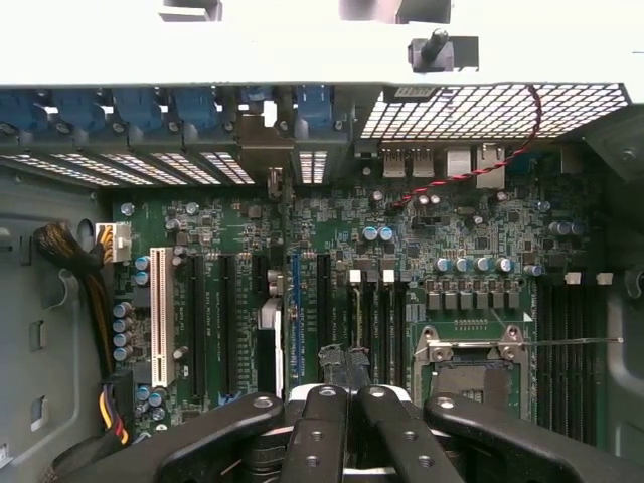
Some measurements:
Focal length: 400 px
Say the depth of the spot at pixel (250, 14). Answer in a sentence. The depth of the spot at pixel (250, 14) is 27.0 cm.
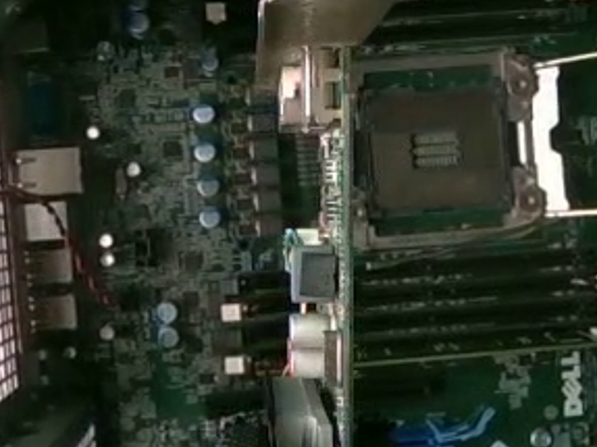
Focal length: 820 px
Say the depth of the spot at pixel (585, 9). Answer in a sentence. The depth of the spot at pixel (585, 9) is 33.3 cm.
